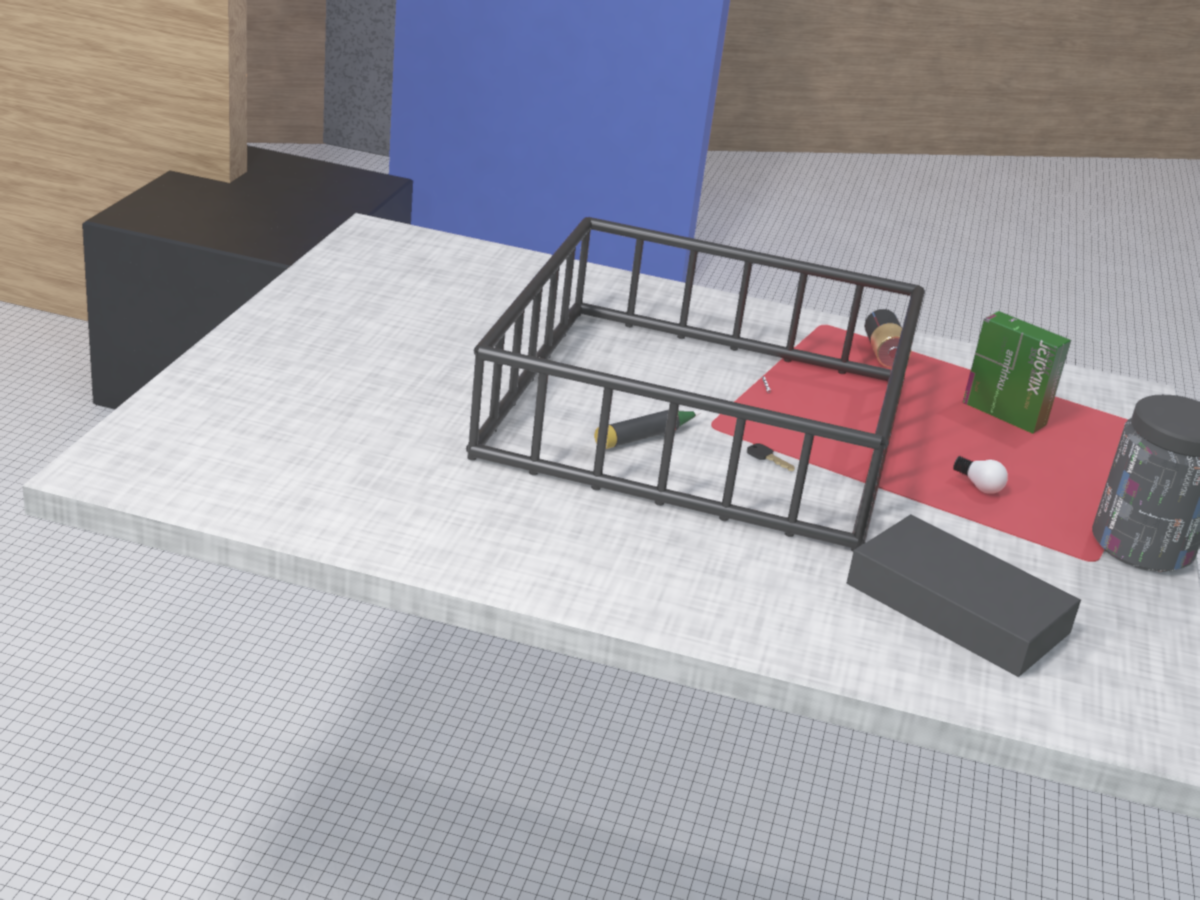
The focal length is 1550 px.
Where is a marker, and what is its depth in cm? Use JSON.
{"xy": [642, 427], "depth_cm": 126.4}
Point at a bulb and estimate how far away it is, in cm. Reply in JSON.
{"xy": [983, 473], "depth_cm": 124.9}
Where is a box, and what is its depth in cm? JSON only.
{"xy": [964, 593], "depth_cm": 107.9}
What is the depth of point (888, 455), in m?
1.300
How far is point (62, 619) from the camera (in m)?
2.031
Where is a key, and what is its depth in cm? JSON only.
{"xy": [767, 453], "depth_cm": 127.3}
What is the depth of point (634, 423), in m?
1.262
